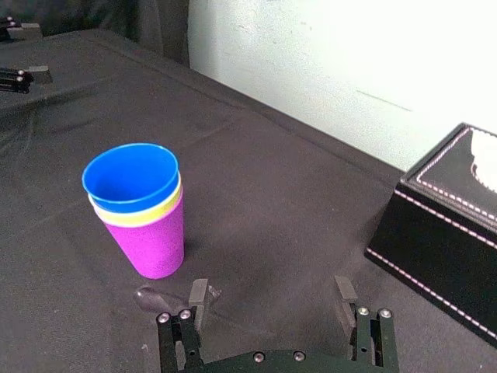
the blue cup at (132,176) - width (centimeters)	6.1
